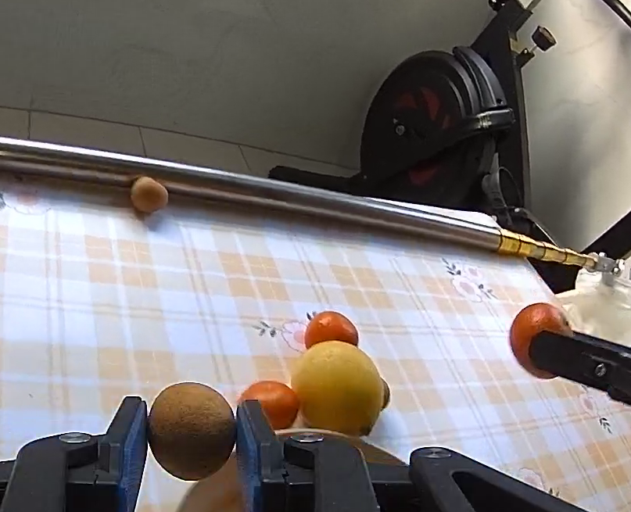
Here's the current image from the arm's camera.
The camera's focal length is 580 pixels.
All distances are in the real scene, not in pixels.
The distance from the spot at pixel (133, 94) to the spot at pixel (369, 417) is 4.2 ft.
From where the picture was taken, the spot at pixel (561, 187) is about 4.5 ft away.
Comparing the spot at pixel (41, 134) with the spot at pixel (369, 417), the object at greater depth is the spot at pixel (41, 134).
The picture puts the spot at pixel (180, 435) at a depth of 0.4 ft.
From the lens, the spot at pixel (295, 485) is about 0.3 ft away.
